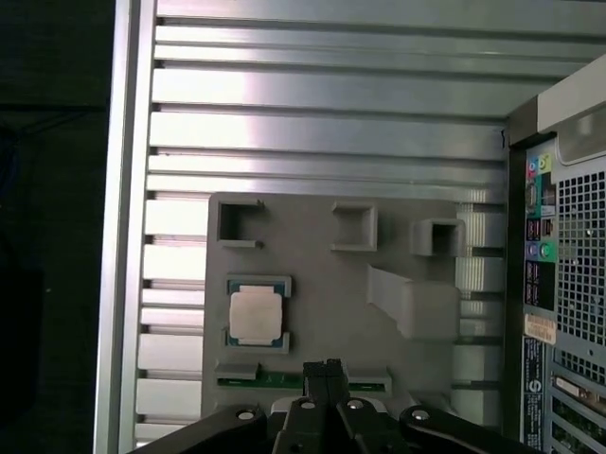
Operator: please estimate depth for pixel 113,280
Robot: Close to 33.4 cm.
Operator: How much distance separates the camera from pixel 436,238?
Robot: Maybe 32.2 cm.
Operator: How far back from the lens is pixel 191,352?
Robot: Estimated at 33.4 cm.
